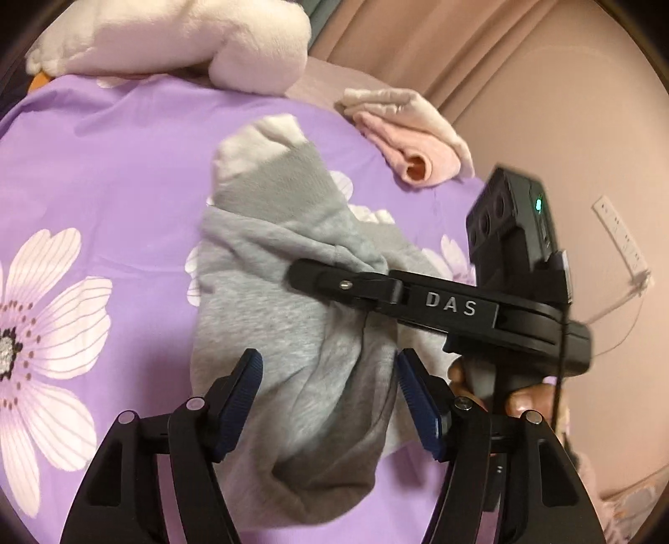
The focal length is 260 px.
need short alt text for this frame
Hand-held black gripper reaching over crumpled grey clothing on a purple floral bed.

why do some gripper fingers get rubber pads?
Rubber adds friction and a bit of give, so objects are held securely without slipping or getting damaged.

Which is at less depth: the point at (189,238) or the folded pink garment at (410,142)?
The point at (189,238)

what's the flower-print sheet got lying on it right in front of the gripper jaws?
a crumpled grey garment

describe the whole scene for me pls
A wrist or hand-held camera looks down at a bed with a purple sheet printed with big white flowers. A crumpled grey garment lies in the middle, with black gripper jaws in the foreground and another black gripper device marked DAS held by a hand on the right. Behind are folded pink and cream cloths, a fluffy white item, a pinkish curtain and a wall with a power strip.

